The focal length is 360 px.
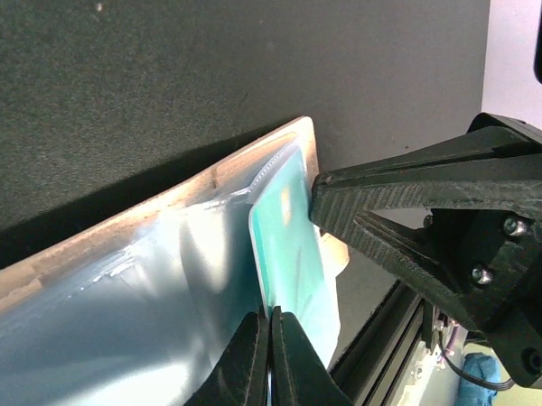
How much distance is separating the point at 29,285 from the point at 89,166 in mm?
24

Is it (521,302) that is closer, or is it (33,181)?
(33,181)

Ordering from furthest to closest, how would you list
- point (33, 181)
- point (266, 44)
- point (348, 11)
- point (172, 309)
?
point (348, 11) > point (266, 44) > point (172, 309) > point (33, 181)

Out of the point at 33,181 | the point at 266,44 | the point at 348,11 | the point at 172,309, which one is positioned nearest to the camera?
the point at 33,181

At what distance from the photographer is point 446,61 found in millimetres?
320

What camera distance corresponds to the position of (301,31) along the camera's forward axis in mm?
125

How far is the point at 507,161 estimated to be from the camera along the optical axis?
0.113 m

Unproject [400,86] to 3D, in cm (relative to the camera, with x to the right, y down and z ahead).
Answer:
(8.0, -7.2, 22.0)

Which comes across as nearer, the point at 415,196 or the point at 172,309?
the point at 172,309

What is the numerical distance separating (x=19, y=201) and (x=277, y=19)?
9.2cm

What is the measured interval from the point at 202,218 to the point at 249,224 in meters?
0.012

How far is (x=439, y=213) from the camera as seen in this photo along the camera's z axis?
0.464 ft

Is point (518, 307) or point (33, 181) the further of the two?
point (518, 307)

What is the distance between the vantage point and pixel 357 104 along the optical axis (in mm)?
170

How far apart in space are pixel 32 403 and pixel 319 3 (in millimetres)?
145

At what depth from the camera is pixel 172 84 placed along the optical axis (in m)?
0.084

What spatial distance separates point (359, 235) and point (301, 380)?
0.243 feet

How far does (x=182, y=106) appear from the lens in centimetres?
8.7

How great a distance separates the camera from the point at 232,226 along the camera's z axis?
0.097 metres

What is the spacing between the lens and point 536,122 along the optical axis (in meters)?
0.570

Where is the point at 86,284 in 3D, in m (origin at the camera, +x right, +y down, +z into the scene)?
(-0.036, 0.016, 0.068)

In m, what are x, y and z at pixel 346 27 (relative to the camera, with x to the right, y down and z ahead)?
(0.032, -0.076, 0.153)
